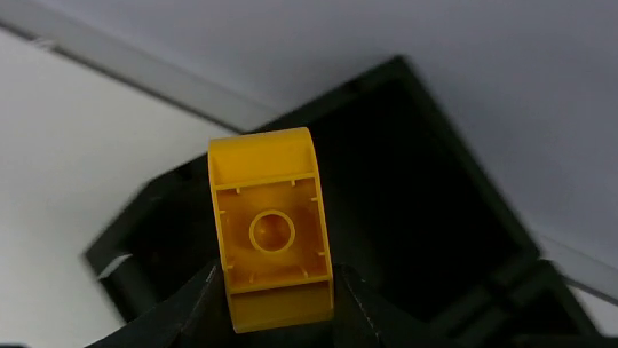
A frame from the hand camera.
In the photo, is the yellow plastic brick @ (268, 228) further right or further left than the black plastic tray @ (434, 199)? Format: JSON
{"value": "left"}

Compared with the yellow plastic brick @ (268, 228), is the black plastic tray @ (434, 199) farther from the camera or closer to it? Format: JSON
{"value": "farther"}

